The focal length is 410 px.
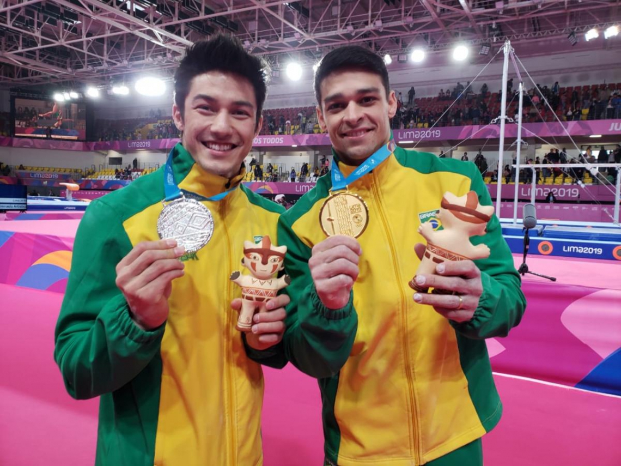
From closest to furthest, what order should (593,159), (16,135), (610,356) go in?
(610,356) < (593,159) < (16,135)

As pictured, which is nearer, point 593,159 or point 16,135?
point 593,159

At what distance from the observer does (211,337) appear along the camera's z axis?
42.3 inches

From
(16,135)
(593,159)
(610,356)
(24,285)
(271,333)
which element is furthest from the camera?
(16,135)

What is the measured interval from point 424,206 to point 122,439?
3.34 ft

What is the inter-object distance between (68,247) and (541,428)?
4.26m

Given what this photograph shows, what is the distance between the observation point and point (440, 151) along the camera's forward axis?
17.3 metres

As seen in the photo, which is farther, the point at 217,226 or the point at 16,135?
the point at 16,135

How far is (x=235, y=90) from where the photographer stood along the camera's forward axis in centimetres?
113

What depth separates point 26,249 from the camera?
459 centimetres

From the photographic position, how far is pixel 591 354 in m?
2.71

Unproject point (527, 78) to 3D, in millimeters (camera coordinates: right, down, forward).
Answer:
(8455, -6041, 16047)

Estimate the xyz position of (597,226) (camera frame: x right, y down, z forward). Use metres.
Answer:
(5.28, -0.12, 7.57)

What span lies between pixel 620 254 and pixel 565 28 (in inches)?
463

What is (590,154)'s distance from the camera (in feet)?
45.3

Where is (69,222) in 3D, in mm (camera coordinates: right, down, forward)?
(-3771, -162, 6430)

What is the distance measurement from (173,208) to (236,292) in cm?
28

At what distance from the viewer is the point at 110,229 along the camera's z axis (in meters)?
1.03

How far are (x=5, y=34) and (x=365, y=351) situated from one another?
21.5 metres

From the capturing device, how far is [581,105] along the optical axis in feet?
46.6

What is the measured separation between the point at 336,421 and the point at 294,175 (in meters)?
17.0

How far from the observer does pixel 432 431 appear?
1.12m

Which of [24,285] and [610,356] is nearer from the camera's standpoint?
[610,356]
